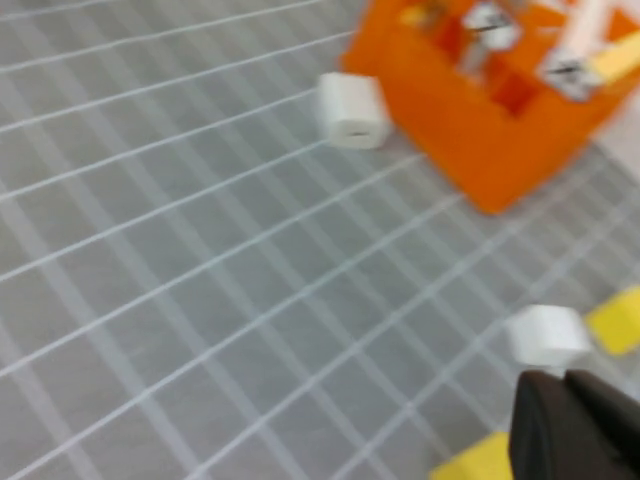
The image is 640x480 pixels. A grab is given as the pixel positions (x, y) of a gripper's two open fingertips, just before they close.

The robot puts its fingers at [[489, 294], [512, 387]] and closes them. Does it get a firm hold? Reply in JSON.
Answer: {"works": false, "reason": "misses"}

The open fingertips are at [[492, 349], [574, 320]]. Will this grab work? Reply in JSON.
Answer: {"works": true}

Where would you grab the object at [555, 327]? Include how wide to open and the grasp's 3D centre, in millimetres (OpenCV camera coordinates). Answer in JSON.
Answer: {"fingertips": [[524, 298], [554, 390]], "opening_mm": 70, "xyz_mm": [152, 61, 420]}

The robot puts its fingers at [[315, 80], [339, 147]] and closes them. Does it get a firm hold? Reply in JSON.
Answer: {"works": true}

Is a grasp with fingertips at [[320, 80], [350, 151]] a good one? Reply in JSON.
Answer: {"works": true}

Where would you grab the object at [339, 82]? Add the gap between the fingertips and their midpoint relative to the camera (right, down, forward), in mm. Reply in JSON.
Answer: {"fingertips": [[307, 82], [374, 153]], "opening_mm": 84, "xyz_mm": [18, -110, 489]}

